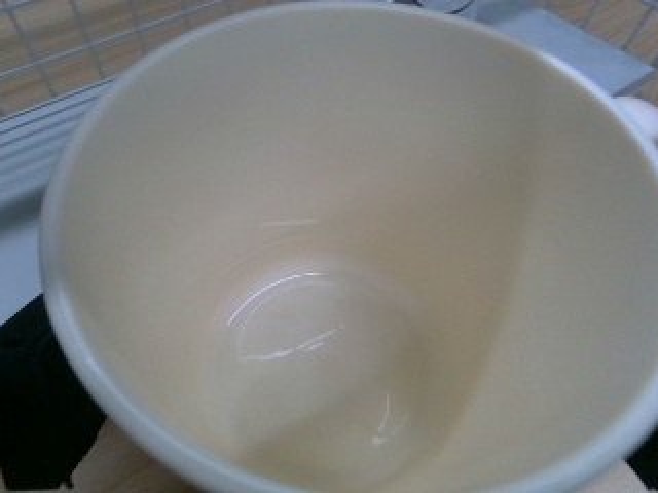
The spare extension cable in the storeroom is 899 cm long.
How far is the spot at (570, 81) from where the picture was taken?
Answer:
Estimated at 8.7cm.
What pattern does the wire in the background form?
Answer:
A grid
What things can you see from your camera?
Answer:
A pale, round container, a wire grid, grey metal-looking parts, black pieces at the lower edges and a wood-toned surface.
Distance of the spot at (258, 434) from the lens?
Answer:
The depth is 11.2cm.
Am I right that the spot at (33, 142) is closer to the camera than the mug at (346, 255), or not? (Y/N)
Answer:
N
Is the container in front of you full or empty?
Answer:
It looks empty
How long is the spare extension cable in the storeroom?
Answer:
899 cm
